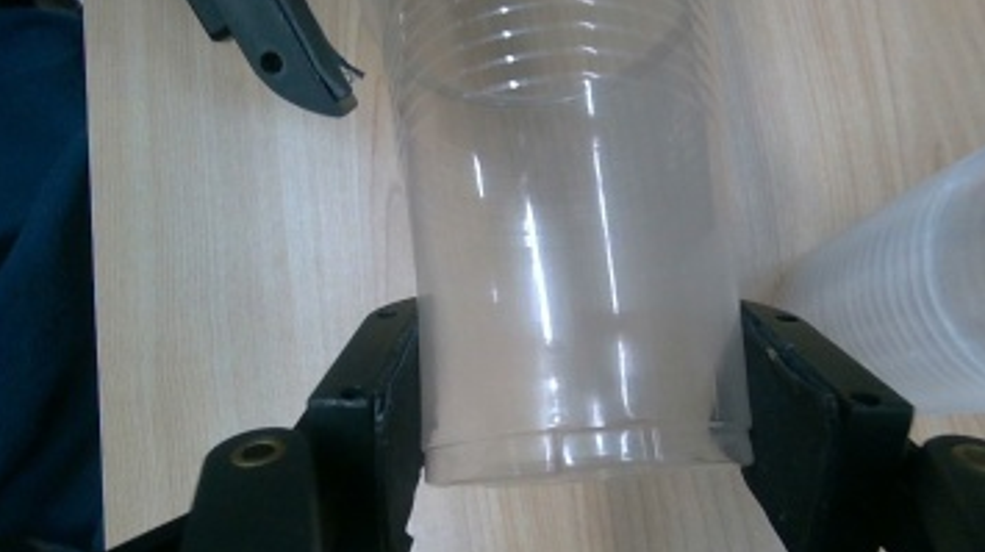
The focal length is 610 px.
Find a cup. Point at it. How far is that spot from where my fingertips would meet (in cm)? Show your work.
Where the fingertips would meet: pixel (565, 353), depth ≈ 11.2 cm
Cup: pixel (581, 350), depth ≈ 7.9 cm
Forward = object depth − fingertip depth = 7.9 − 11.2 = -3.3 cm
Right of the fingertips ≈ -0.1 cm
Down from the fingertips ≈ -0.2 cm
Total distance = √(forward² + right² + down²) = √((-3.3)² + (-0.1)² + (-0.2)²) = 3.3 cm
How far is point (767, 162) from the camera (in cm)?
24.9
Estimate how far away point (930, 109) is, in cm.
25.3
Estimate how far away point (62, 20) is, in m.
0.286
